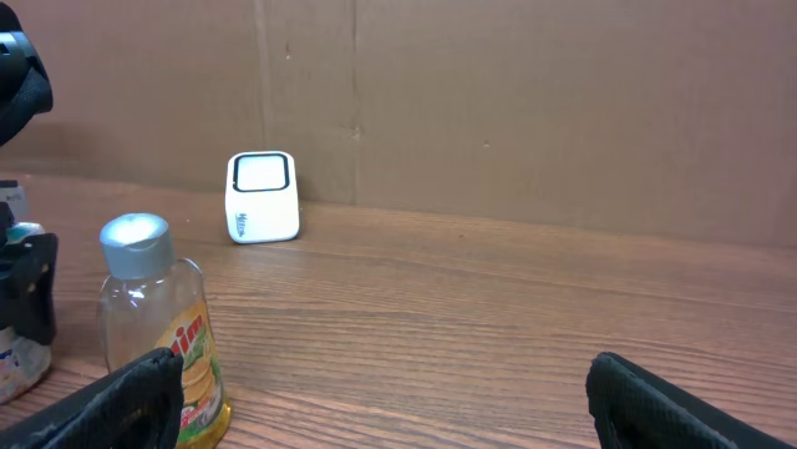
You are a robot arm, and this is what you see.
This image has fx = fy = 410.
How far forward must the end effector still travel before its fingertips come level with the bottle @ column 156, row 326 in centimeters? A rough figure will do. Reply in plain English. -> Approx. 10 centimetres.
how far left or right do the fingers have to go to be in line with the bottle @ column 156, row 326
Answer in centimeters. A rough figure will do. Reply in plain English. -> About 13 centimetres left.
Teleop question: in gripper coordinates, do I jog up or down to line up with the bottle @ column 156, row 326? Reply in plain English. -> Move down.
